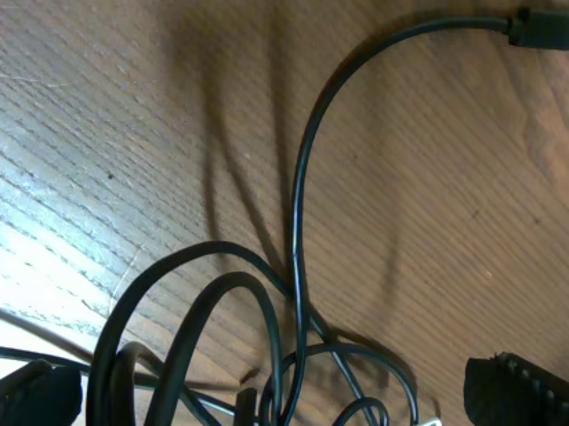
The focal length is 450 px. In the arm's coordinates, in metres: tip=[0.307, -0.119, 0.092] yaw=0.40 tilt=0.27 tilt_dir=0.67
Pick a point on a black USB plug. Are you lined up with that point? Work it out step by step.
Black USB plug: pixel (544, 29)
Where the gripper would land: (208, 219)
Error right in the image ≈ 0.142 m
Error up in the image ≈ 0.076 m
Image right, in the arm's axes = (cos(yaw), sin(yaw)) = (cos(0.40), sin(0.40)) = (0.921, 0.389)
Image up, in the arm's axes = (-sin(yaw), cos(yaw)) = (-0.389, 0.921)
Move = error right × image right + error up × image up = 0.142 × (0.921, 0.389) + 0.076 × (-0.389, 0.921) = (0.101, 0.125) m
Goal = tip + move = (0.307, -0.119) + (0.101, 0.125) = (0.408, 0.006) m
Distance to move = √(0.101² + 0.125²) = 0.161 m
Lined up (within 0.02 m)? 0.161 ≥ 0.02, so no
